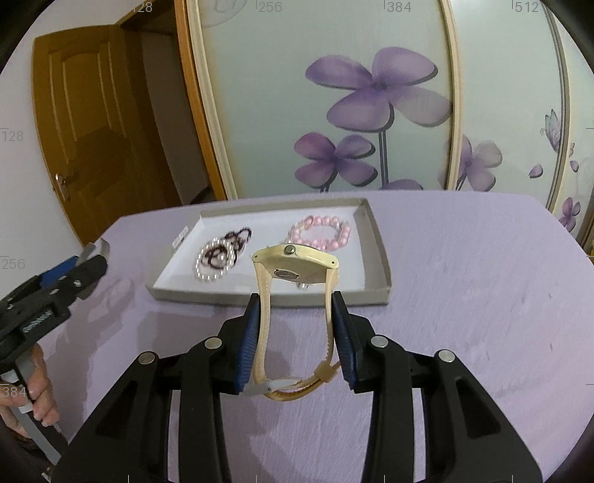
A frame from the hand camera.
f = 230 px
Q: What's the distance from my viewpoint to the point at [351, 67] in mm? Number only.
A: 522
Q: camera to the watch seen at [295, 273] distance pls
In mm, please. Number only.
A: 121
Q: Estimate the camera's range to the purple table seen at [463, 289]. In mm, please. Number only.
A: 208
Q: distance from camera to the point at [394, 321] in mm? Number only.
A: 200
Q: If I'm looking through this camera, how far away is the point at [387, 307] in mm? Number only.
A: 214
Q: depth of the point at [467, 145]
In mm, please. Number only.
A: 614
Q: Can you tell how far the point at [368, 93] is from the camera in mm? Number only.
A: 565
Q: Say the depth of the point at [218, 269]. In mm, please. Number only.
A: 294
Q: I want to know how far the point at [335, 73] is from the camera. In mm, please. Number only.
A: 540
